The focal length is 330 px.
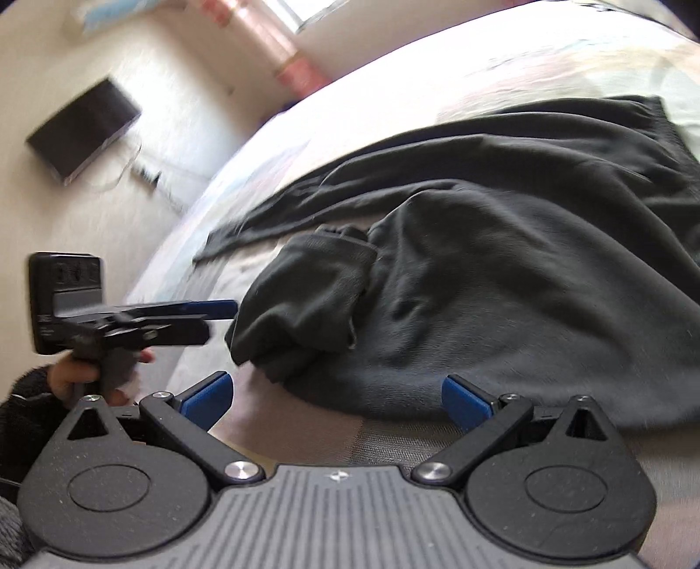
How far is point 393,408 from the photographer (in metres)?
0.193

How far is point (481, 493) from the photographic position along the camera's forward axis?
4.5cm

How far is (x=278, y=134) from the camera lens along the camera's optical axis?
1121 millimetres

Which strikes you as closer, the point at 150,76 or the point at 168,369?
the point at 168,369

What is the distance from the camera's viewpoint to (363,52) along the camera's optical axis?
197.4cm

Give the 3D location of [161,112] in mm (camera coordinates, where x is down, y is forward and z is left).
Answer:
(-1349, 1787, 1283)

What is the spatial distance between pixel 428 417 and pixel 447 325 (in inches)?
2.44

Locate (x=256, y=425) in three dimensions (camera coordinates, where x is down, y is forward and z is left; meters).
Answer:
(0.109, 0.264, 0.074)

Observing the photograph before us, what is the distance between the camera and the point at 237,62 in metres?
2.143

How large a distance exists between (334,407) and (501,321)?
128mm

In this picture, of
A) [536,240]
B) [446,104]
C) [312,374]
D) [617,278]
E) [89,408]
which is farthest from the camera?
[446,104]

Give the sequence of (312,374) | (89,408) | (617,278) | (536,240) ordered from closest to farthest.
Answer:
1. (89,408)
2. (617,278)
3. (536,240)
4. (312,374)

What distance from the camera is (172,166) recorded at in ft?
6.128

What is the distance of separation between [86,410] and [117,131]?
2.207 m

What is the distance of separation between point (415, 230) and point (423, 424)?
147mm

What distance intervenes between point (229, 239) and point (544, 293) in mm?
544

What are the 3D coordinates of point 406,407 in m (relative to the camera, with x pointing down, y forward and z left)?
(0.064, 0.186, -0.040)

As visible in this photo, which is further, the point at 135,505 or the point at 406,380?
the point at 406,380

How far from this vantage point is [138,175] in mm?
1674

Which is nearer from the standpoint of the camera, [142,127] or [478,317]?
[478,317]

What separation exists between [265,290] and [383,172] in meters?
0.208

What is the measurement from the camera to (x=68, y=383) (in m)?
0.214

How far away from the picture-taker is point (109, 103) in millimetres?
1391
